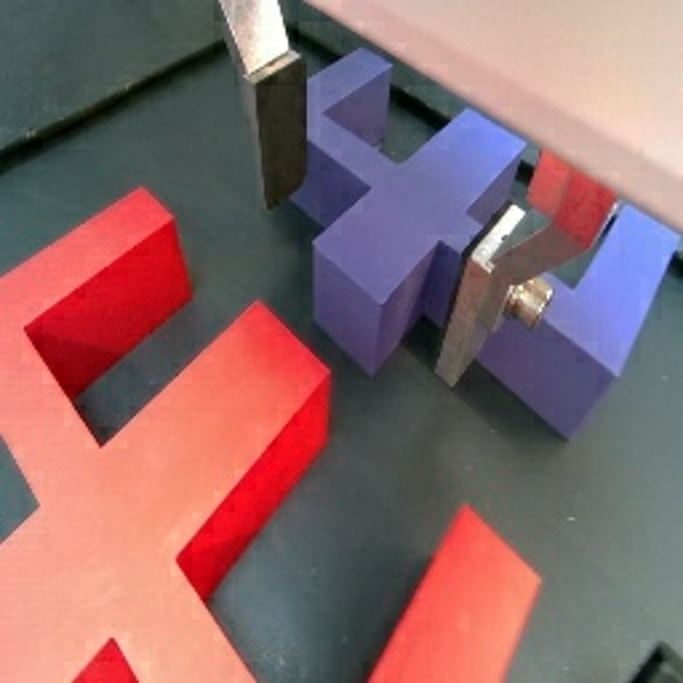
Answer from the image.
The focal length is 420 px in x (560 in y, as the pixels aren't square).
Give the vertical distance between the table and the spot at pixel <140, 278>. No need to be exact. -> 2 cm
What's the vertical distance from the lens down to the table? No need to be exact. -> 12 cm
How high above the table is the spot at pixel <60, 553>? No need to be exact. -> 3 cm
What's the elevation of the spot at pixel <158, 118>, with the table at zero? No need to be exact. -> 0 cm
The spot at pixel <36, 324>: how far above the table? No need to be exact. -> 3 cm
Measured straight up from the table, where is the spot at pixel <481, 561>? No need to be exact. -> 3 cm
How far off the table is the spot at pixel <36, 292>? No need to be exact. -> 3 cm
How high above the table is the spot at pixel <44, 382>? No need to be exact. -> 3 cm
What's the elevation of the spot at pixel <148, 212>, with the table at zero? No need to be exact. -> 3 cm
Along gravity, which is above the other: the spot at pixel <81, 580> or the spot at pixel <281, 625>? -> The spot at pixel <81, 580>
